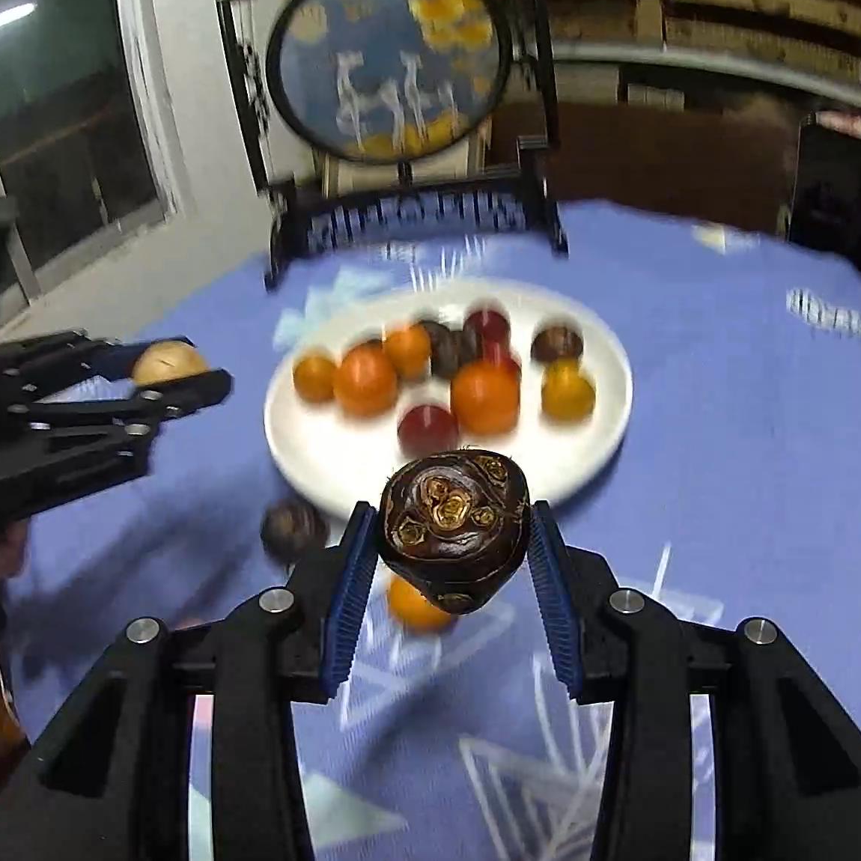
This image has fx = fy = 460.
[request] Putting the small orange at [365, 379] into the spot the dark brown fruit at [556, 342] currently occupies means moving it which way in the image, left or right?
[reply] Right.
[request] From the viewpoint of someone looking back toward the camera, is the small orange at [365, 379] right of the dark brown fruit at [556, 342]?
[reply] Yes.
